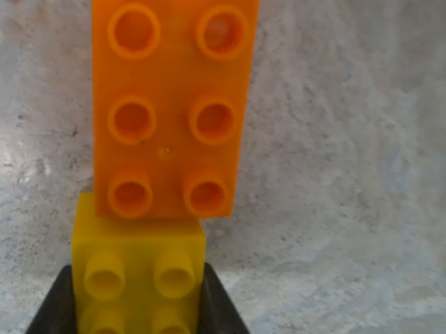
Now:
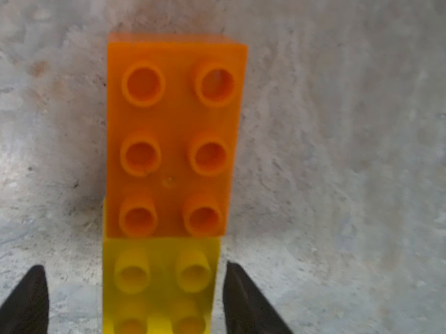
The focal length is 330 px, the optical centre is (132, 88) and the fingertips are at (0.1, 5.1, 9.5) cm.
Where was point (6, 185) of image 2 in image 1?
out of view
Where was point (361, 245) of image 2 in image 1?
[414, 181]
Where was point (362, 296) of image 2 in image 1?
[418, 242]
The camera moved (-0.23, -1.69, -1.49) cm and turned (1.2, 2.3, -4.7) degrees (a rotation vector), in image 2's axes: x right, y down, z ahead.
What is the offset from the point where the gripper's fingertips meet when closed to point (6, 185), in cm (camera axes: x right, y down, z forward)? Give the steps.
In image 1: out of view, so can't triangulate
Depth by eye ≈ 10.3 cm
Right of the camera ≈ -3.9 cm
Down from the camera ≈ 2.8 cm
From the fingertips = (right, down, depth) − fingertips = (-3.9, 2.8, 10.3) − (0.1, 5.1, 9.5) = (-4.0, -2.3, 0.8) cm
Between the fingers? no
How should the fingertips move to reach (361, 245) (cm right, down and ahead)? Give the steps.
In image 1: (414, 181)
Lens distortion: small, but non-square pixels can throw off triangulation
Depth by eye ≈ 11.7 cm
Right of the camera ≈ 8.1 cm
Down from the camera ≈ 5.2 cm
From the fingertips = (right, down, depth) − fingertips = (8.1, 5.2, 11.7) − (0.1, 5.1, 9.5) = (8.0, 0.1, 2.2) cm
Between the fingers? no
